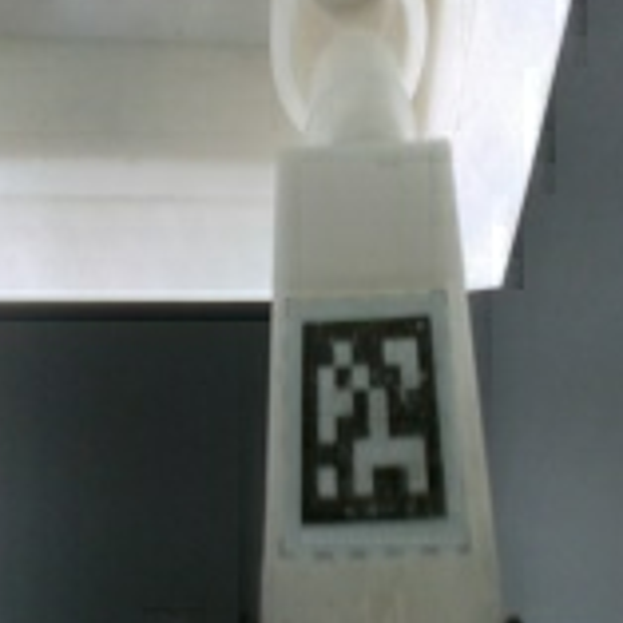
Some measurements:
Judging by depth only, is the point at 327,29 nearer to the viewer than the point at 438,363? Reply YES or NO.
Answer: NO.
So how far away from us is the point at 236,164 in this picture (cm)?
Answer: Roughly 14.9cm.
Depth to the point at 478,319, please. I need it in cm.
Answer: Close to 22.1cm.
Report the depth value at the point at 513,13. I need it in cm.
Answer: The point at 513,13 sits about 13.2cm away.
In the actual world, the point at 438,363 is how far from the point at 478,319 (cm)?
Answer: approx 14.4cm
i need the depth for the point at 446,200
I need it in cm.
Answer: About 9.0cm.
dist the point at 513,13 to the point at 236,164 (cm)?
Answer: ~6.5cm
Less than 5cm from the camera: is that where the point at 299,164 is? Reply YES or NO.
Answer: NO.
